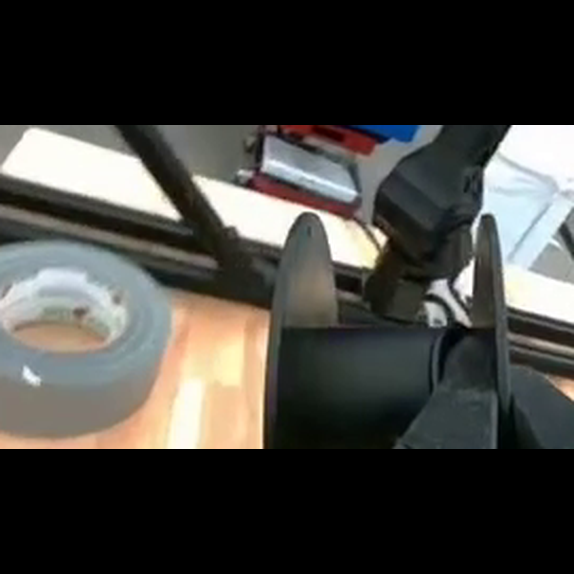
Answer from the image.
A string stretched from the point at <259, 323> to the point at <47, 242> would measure 17.4 cm.
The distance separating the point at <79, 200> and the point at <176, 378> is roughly 19.3 cm.
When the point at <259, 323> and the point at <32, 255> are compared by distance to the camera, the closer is the point at <32, 255>.
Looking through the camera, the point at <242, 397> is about 53.4 cm away.
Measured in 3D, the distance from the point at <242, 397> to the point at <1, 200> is 25.7 cm.
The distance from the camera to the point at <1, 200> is 60.7 cm.
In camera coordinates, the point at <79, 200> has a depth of 62.6 cm.
